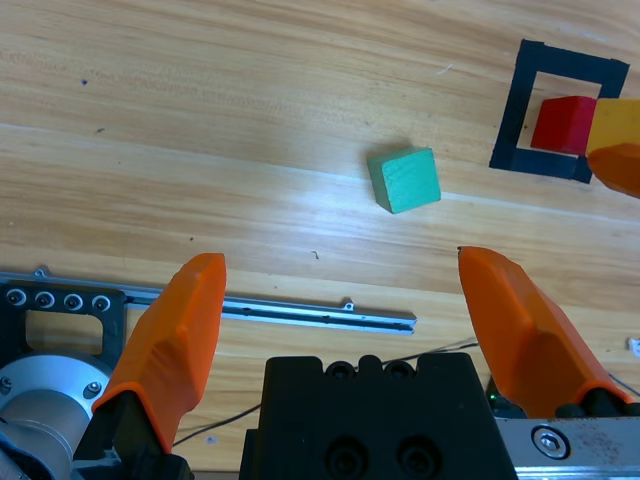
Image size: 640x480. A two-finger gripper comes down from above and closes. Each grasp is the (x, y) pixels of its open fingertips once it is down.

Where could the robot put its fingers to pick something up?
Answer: [[377, 227], [422, 126]]

